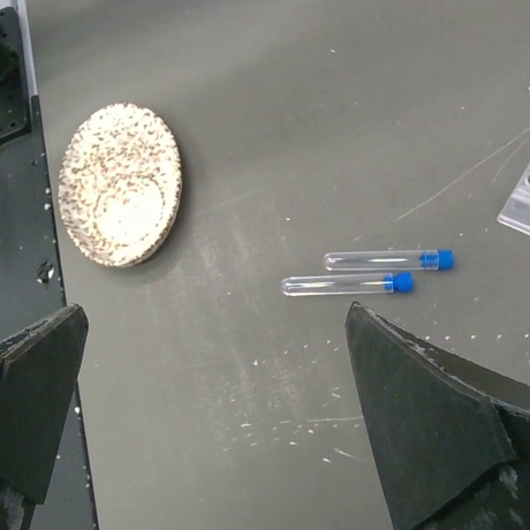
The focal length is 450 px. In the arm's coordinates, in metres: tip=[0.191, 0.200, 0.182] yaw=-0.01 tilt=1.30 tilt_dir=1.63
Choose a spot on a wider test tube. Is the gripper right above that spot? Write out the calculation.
Wider test tube: at (396, 259)
Spot straight below the gripper: (274, 390)
Gap right in the picture ~ 0.089 m
Gap up in the picture ~ 0.085 m
Picture right, in the arm's axes = (cos(yaw), sin(yaw)) = (cos(-0.01), sin(-0.01)) = (1.000, -0.010)
Picture up, in the arm's axes = (-sin(yaw), cos(yaw)) = (0.010, 1.000)
Move = gap right * picture right + gap up * picture up = 0.089 * (1.000, -0.010) + 0.085 * (0.010, 1.000) = (0.090, 0.084) m
Target = tip + move = (0.191, 0.200) + (0.090, 0.084) = (0.281, 0.284) m
Length of the move = sqrt(0.090**2 + 0.084**2) = 0.123 m
Lined up (within 0.02 m)? 0.123 >= 0.02, so no
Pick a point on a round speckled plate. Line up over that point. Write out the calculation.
Round speckled plate: at (120, 172)
Spot straight below the gripper: (274, 390)
Gap right in the picture ~ -0.129 m
Gap up in the picture ~ 0.189 m
Picture right, in the arm's axes = (cos(yaw), sin(yaw)) = (cos(-0.01), sin(-0.01)) = (1.000, -0.010)
Picture up, in the arm's axes = (-sin(yaw), cos(yaw)) = (0.010, 1.000)
Move = gap right * picture right + gap up * picture up = -0.129 * (1.000, -0.010) + 0.189 * (0.010, 1.000) = (-0.127, 0.190) m
Target = tip + move = (0.191, 0.200) + (-0.127, 0.190) = (0.064, 0.390) m
Length of the move = sqrt((-0.127)**2 + 0.190**2) = 0.229 m
Lined up already (within 0.02 m)? 0.229 >= 0.02, so no
